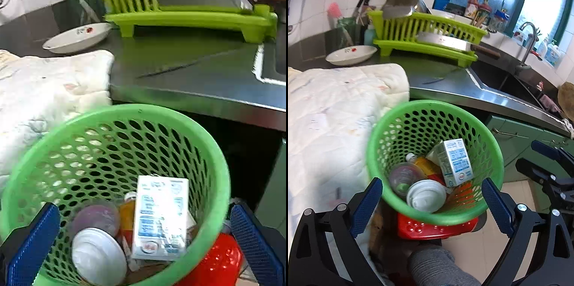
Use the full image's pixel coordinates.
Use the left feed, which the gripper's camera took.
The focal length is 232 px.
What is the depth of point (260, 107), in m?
0.25
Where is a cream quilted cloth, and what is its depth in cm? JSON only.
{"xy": [20, 89], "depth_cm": 37.7}
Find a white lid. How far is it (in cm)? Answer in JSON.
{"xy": [99, 256], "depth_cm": 27.7}
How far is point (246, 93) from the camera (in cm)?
27.2
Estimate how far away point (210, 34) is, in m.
0.46
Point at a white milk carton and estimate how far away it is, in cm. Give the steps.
Position in the image: (161, 217)
Edge pixels: (134, 216), (187, 220)
Apparent size = sqrt((187 - 134)^2 + (220 - 216)^2) = 53 px
Real size: about 6.5 cm
Distance = focal length * real size / apparent size = 232 * 6.5 / 53 = 28.5 cm
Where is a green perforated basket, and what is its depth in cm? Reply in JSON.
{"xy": [20, 172], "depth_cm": 28.0}
